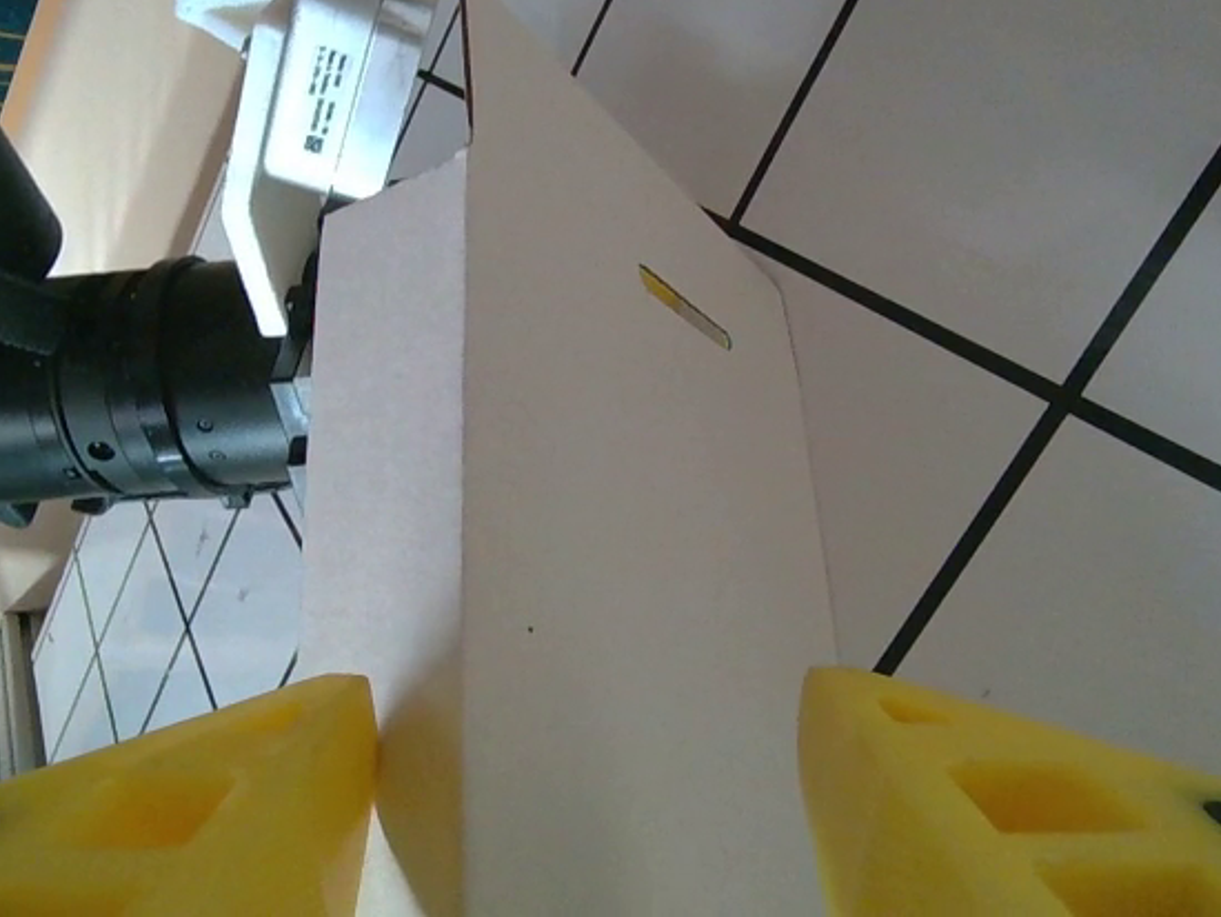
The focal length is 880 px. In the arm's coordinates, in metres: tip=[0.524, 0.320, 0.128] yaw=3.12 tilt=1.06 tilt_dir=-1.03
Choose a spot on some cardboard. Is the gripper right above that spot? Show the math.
Cardboard: at (564, 560)
Spot straight below the gripper: (990, 715)
Error right in the picture ≈ -0.010 m
Error up in the picture ≈ 0.019 m
Picture right, in the arm's axes = (cos(yaw), sin(yaw)) = (cos(3.12), sin(3.12)) = (-1.000, 0.022)
Picture up, in the arm's axes = (-sin(yaw), cos(yaw)) = (-0.022, -1.000)
Move = error right * picture right + error up * picture up = -0.010 * (-1.000, 0.022) + 0.019 * (-0.022, -1.000) = (0.010, -0.019) m
Target = tip + move = (0.524, 0.320) + (0.010, -0.019) = (0.534, 0.301) m
Length of the move = sqrt(0.010^2 + (-0.019)^2) = 0.021 m
Lined up (within 0.02 m)? 0.021 >= 0.02, so no
